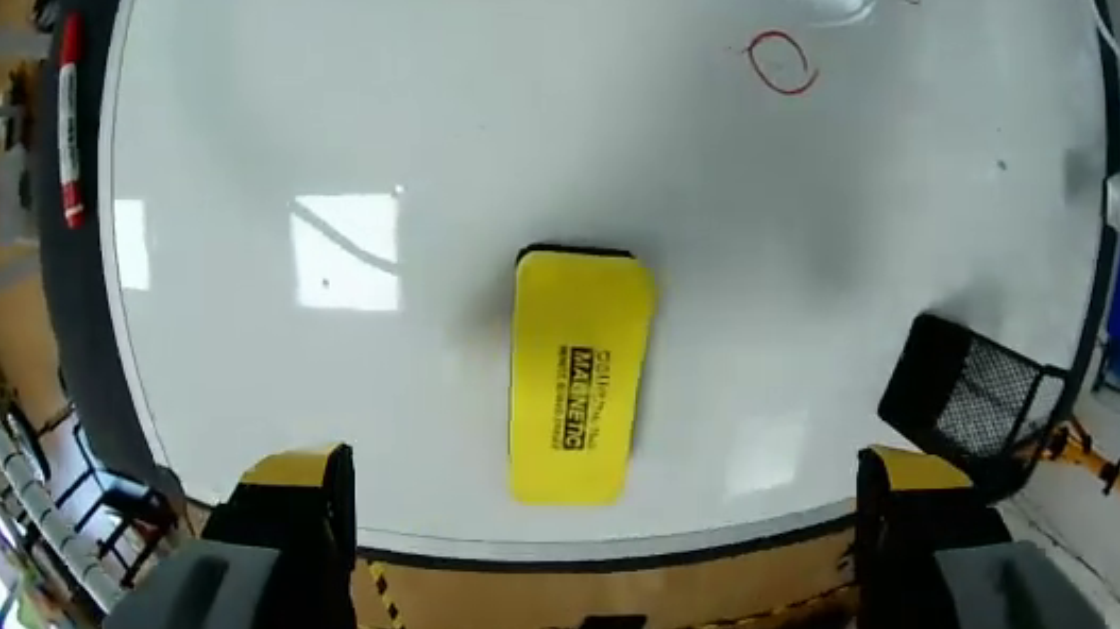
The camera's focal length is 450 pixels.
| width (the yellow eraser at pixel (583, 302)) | 0.047 m |
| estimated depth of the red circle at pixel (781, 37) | 0.173 m |
